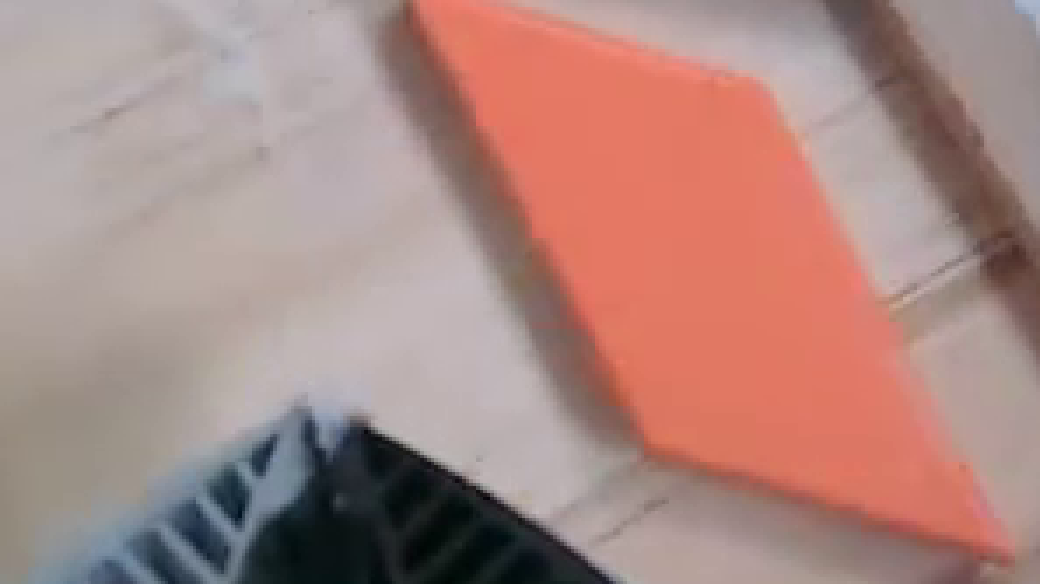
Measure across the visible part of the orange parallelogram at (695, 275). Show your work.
Actual size ≈ 2.6 cm
Opposite edges: (585, 335), (828, 203)
Apparent size = √((828 - 585)² + (335 - 203)²) = 277 px
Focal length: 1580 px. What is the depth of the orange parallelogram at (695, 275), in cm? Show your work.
Depth = focal length · actual size / apparent size = 1580 · 2.6 / 277 = 14.8 cm
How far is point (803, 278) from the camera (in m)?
0.147
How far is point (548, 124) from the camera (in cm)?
14.8
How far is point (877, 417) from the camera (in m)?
0.146
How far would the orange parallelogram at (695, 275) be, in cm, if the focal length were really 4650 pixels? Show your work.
Depth = focal length · actual size / apparent size = 4650 · 2.6 / 277 = 43.6 cm
